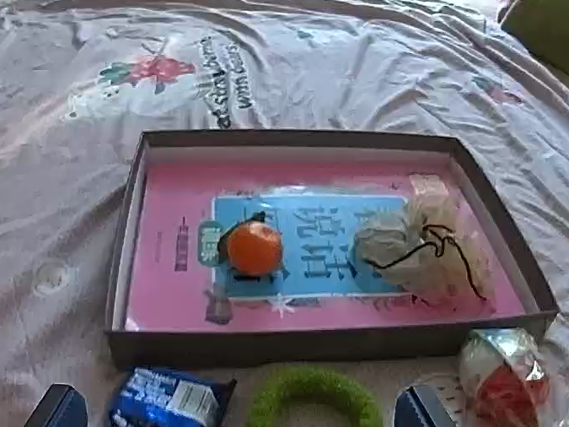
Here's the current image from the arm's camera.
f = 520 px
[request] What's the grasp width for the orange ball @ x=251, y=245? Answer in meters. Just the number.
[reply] 0.038
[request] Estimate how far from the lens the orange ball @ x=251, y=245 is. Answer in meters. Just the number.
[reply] 0.355
